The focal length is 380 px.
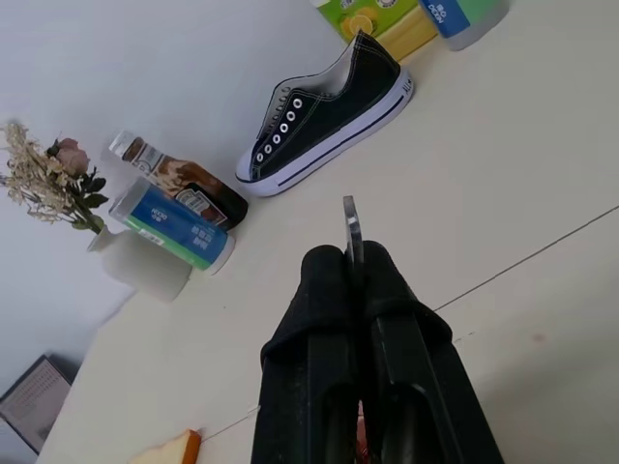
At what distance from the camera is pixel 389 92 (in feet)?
1.21

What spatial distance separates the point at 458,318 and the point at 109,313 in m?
0.78

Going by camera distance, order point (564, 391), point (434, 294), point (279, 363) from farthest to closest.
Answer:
point (434, 294)
point (564, 391)
point (279, 363)

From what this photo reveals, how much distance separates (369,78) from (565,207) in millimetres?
234

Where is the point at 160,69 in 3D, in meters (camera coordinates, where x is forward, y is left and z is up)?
(0.523, 0.199, 0.226)

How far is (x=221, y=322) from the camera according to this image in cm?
40.7

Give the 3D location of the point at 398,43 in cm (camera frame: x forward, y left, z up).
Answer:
(42.1, -10.5, 20.9)

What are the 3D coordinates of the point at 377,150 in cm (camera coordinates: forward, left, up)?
(37.0, -7.1, 8.0)

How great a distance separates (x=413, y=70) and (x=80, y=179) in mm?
455

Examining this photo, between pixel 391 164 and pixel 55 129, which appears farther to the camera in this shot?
pixel 55 129

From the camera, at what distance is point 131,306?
2.390 feet

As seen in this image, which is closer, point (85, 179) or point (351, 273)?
point (351, 273)

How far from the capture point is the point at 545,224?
0.645ft

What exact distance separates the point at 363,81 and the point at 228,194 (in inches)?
9.62

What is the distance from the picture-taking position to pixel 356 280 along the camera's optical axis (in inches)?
3.02

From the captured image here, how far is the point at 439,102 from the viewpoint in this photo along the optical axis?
0.34 metres

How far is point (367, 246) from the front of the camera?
86 millimetres

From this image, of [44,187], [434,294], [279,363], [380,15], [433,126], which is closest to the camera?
[279,363]

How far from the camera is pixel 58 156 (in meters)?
0.51

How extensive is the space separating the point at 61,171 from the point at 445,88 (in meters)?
0.47

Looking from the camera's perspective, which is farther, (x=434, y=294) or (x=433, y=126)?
(x=433, y=126)

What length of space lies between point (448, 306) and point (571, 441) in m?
0.08

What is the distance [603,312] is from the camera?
15.6 centimetres
